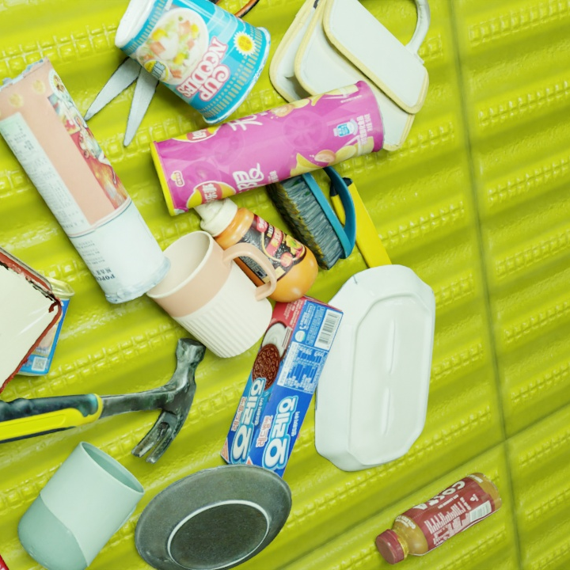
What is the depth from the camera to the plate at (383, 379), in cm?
86.3
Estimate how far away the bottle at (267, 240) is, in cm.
74.3
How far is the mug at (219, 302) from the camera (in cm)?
71.5
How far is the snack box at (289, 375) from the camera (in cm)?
79.8
